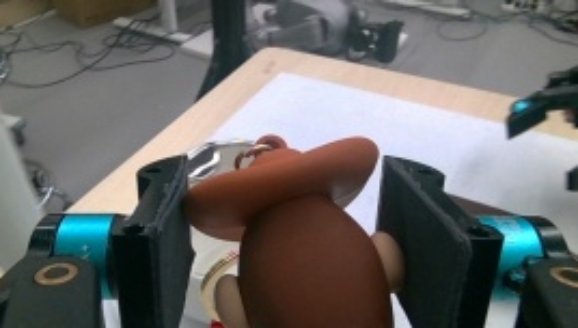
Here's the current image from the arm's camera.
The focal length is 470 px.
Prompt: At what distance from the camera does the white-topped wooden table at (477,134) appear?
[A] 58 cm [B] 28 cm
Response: A

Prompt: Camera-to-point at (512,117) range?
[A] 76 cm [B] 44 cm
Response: B

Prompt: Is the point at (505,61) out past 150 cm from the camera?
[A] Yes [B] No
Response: A

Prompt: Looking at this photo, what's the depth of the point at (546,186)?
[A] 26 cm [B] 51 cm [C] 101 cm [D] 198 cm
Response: B

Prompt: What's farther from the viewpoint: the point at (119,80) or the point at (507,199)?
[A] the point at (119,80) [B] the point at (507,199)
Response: A

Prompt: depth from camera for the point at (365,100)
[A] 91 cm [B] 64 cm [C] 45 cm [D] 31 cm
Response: B

